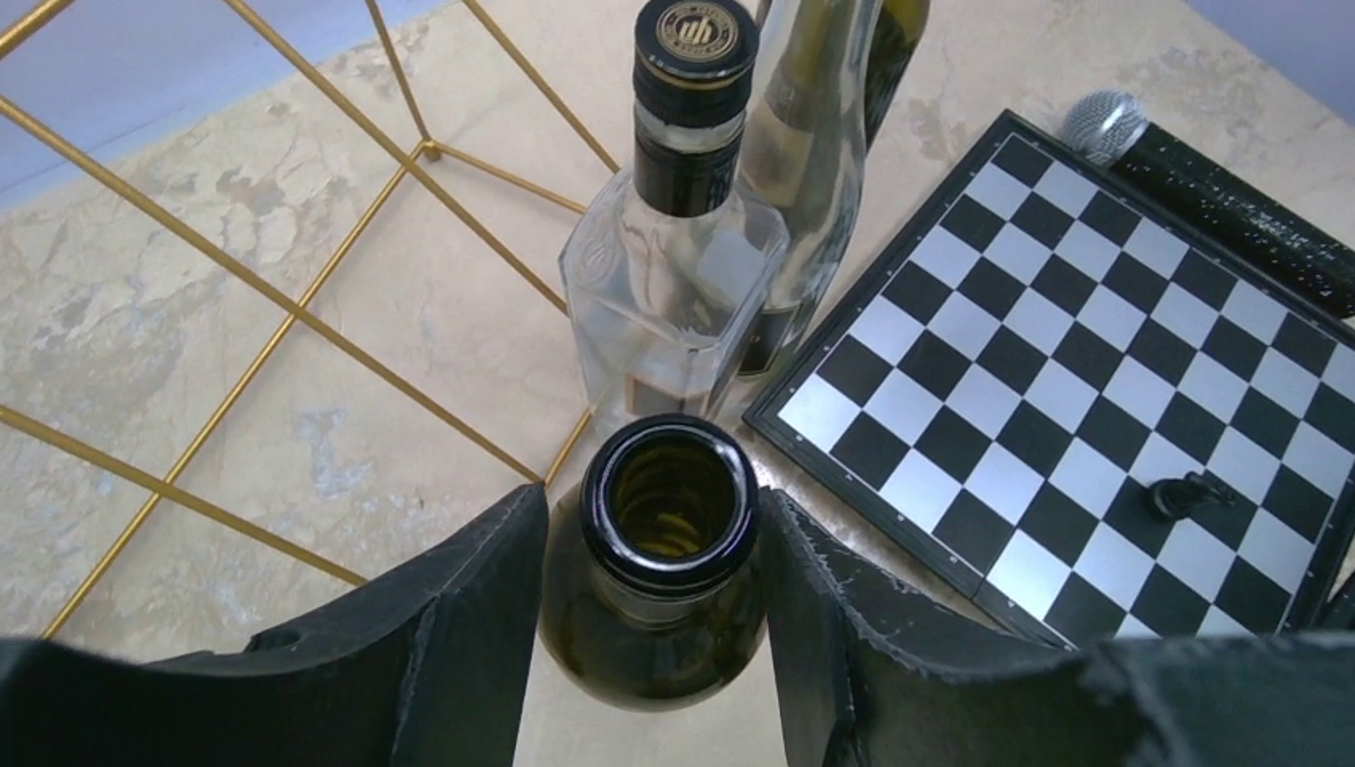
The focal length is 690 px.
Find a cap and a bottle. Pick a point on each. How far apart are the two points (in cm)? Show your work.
Cap: pixel (694, 32), depth ≈ 15.2 cm
Bottle: pixel (675, 248), depth ≈ 20.6 cm
Difference in the image plane ≈ 3.8 cm
Depth difference = 20.6 − 15.2 = 5.4 cm
Distance = √(difference in the image plane² + depth difference²) = √(3.8² + 5.4²) = 6.6 cm
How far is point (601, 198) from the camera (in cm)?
23.0
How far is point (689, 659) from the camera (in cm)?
17.5
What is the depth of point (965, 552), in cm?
37.5
